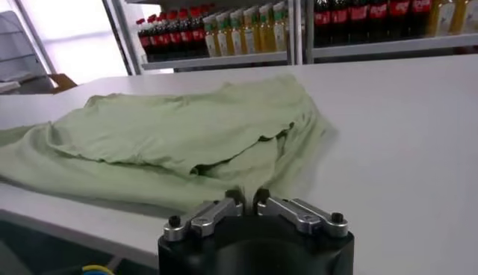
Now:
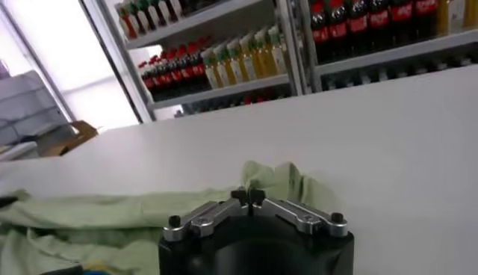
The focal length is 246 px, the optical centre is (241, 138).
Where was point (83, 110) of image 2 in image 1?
[65, 63]
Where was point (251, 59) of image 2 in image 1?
[252, 32]
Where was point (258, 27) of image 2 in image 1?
[263, 2]
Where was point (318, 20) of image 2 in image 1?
[322, 3]
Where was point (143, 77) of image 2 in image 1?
[140, 34]
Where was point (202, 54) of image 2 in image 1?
[204, 19]
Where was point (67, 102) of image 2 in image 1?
[48, 52]
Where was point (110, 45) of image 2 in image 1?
out of view
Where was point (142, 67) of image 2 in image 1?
[139, 24]
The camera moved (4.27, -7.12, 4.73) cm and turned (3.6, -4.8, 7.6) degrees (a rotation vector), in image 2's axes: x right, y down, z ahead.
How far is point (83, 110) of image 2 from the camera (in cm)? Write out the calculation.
In image 1: (65, 63)
Lens distortion: small
With the camera's turn undone = (65, 63) rotated by (-3.6, 4.8, -7.6) degrees = (90, 104)
Parallax in x = 90 − 83 = 7 px, too small to triangulate
Depth by eye ≈ 266.7 cm
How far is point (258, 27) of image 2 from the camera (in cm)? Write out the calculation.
In image 1: (263, 2)
Lens distortion: small
With the camera's turn undone = (263, 2) rotated by (-3.6, 4.8, -7.6) degrees = (266, 18)
Parallax in y = 18 − 27 = -9 px, too small to triangulate
Depth by eye ≈ 134.3 cm
